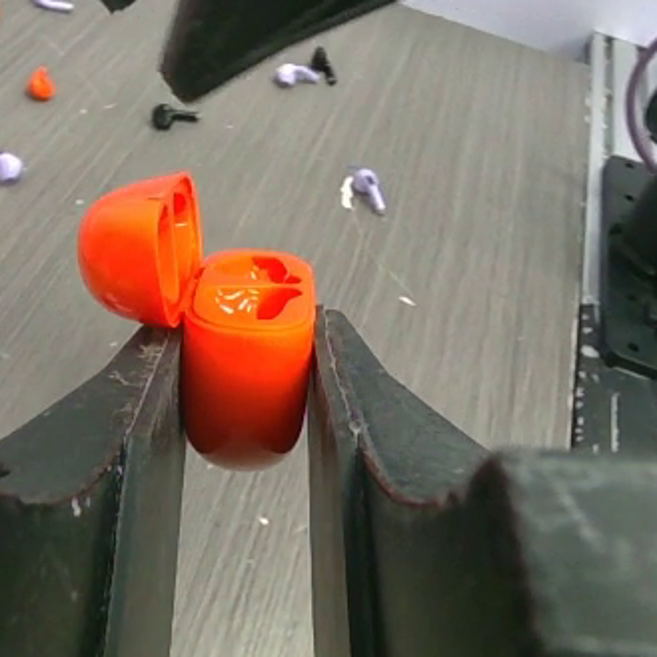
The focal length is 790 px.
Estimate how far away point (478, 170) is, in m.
0.537
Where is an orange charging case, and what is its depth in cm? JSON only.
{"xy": [240, 306], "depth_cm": 12.4}
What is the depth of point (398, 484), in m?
0.066
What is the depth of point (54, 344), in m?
0.376
